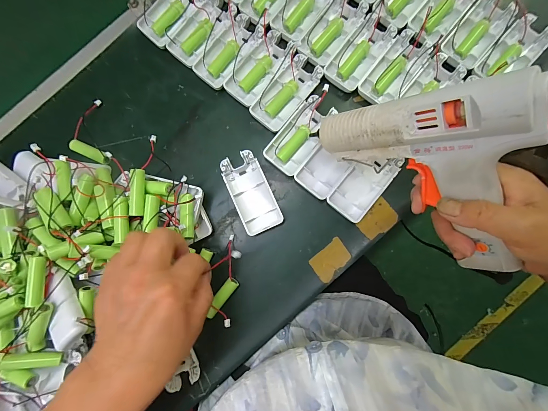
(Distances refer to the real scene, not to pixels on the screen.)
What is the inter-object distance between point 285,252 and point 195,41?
0.283 m

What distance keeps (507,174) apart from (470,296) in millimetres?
1010

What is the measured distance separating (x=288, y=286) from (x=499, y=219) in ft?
0.685

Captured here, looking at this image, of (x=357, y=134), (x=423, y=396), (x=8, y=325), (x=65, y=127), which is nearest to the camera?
(x=423, y=396)

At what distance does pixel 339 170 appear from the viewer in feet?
1.060

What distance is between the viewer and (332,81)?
322 mm

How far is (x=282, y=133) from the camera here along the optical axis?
0.317 metres

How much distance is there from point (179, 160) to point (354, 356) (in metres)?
0.281

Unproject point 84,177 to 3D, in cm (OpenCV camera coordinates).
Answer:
(-21.2, -3.1, 30.5)

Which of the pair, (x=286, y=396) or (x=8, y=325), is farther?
(x=8, y=325)

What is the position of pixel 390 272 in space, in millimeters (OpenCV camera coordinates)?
(429, 245, 1001)

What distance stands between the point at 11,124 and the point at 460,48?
1.825 ft

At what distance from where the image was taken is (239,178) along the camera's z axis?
0.328 meters

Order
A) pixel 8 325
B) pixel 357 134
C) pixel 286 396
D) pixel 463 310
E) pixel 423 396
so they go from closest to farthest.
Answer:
pixel 423 396, pixel 286 396, pixel 357 134, pixel 8 325, pixel 463 310

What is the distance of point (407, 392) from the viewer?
0.199 meters

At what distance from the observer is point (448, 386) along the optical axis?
197 mm

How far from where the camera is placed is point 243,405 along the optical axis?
21.6cm

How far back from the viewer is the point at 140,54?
13.79 inches

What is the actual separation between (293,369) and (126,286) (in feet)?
0.493

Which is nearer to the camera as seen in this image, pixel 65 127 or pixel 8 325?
pixel 8 325

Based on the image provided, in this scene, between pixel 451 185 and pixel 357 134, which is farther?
pixel 357 134

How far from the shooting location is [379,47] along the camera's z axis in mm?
327

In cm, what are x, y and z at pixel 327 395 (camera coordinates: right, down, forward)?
(4.0, 14.2, 20.3)
